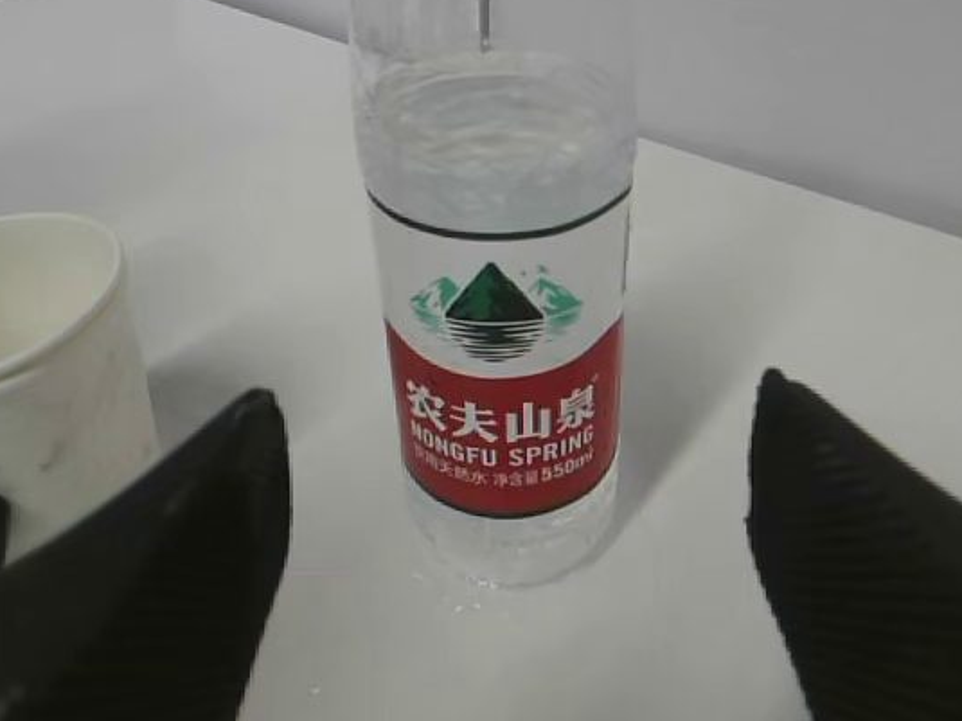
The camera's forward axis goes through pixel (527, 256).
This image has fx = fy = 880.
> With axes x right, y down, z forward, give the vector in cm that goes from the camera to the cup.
-11.7, 3.7, 21.8
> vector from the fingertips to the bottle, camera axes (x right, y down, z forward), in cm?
-0.6, -6.3, 5.4
